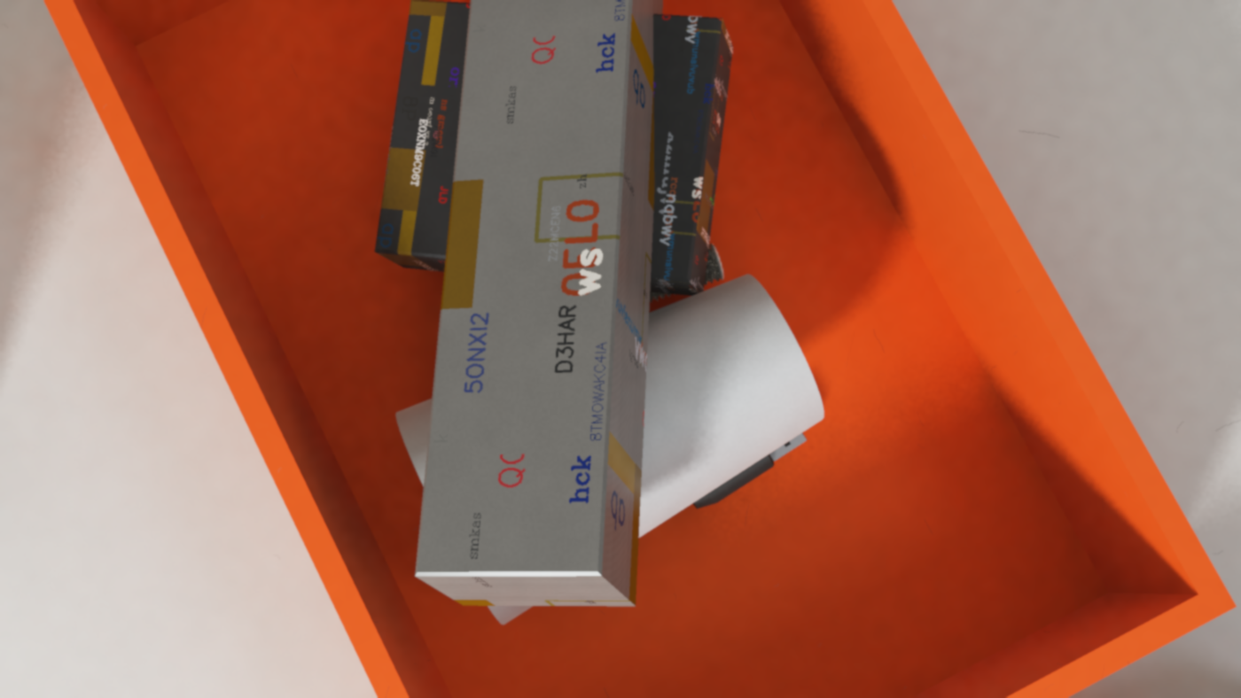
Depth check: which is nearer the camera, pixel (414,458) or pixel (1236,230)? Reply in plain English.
Pixel (414,458).
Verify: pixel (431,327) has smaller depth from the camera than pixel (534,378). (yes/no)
no
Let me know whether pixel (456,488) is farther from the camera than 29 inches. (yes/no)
no
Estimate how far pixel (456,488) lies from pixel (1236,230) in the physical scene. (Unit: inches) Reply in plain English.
I get 10.3 inches.
